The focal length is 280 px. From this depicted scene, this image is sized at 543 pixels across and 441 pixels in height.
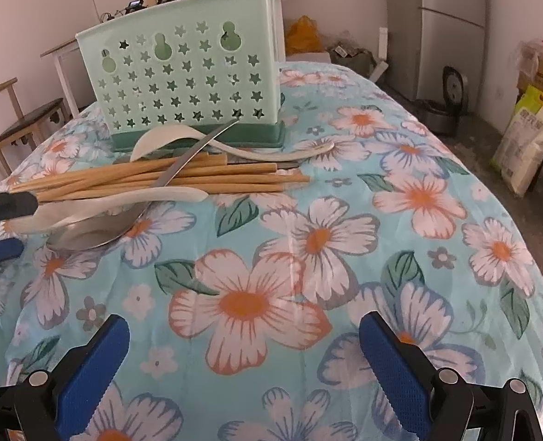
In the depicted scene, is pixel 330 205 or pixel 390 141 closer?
pixel 330 205

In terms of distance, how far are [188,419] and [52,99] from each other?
89.93 inches

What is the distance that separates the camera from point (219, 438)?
0.08m

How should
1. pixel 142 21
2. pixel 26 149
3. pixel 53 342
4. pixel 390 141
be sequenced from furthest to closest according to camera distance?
pixel 26 149
pixel 390 141
pixel 142 21
pixel 53 342

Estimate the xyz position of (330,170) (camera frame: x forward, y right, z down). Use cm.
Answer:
(20.7, 4.4, -3.8)

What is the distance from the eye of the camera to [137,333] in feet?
0.37

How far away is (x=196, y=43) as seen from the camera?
191 mm

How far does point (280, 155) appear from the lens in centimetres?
22.5

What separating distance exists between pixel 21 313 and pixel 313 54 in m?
2.09

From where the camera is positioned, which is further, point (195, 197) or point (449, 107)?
point (449, 107)

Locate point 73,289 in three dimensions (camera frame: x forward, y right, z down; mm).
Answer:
(130, -112, 38)

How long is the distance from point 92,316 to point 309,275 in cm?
11.3

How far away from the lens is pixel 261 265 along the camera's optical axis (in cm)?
14.3

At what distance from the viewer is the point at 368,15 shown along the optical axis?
1.73 metres

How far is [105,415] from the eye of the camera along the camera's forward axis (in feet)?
0.27

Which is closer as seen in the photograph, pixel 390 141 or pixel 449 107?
pixel 390 141

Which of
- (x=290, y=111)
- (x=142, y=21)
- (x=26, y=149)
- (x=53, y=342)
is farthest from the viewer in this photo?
(x=26, y=149)

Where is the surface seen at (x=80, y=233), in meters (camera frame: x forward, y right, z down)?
(0.162, -0.130, 0.007)

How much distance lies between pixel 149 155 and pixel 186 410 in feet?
0.65

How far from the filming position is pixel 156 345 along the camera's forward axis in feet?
0.36

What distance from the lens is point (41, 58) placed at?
1.27 metres

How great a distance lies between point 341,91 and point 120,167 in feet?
0.90

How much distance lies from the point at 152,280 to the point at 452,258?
0.17 meters
